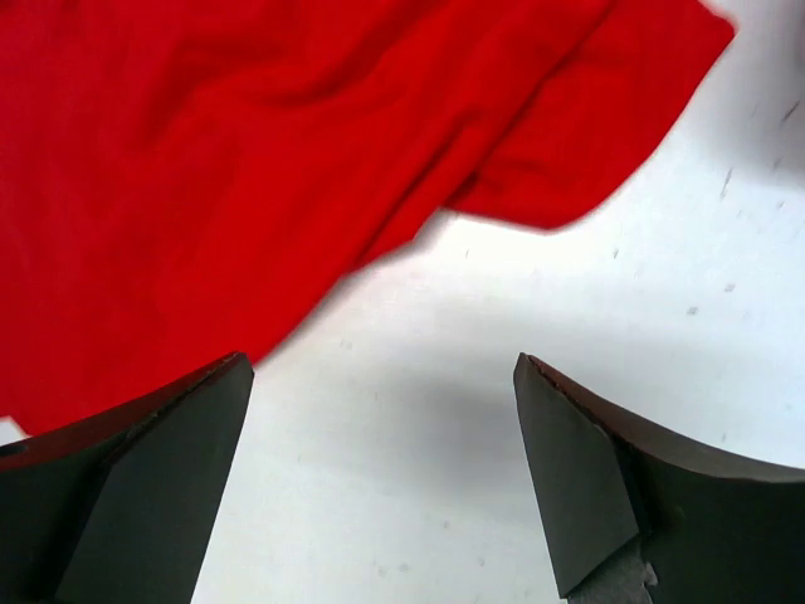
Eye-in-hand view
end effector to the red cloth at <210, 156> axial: 0.180 m
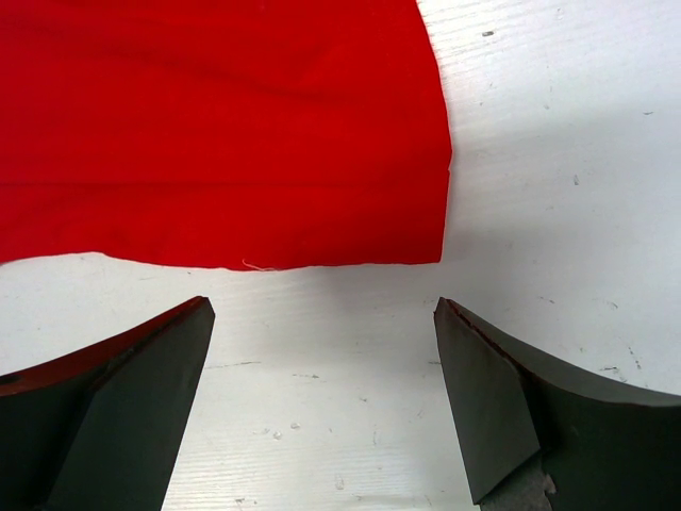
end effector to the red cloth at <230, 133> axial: 0.091 m
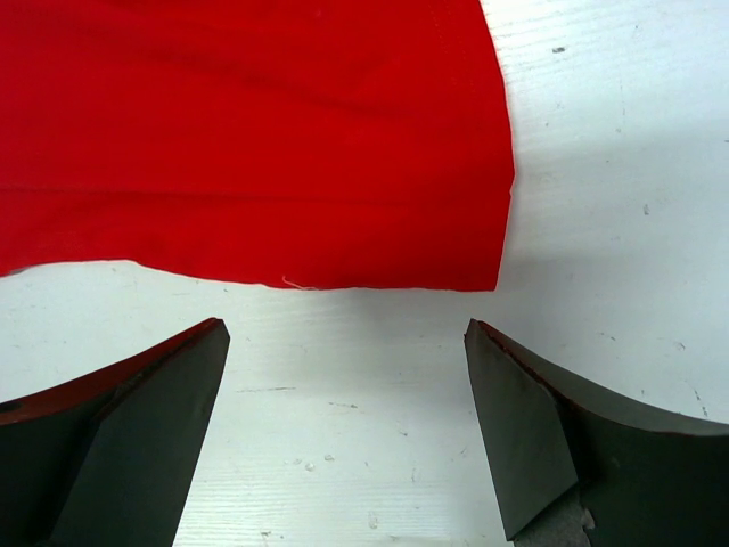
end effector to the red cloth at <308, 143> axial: 0.091 m
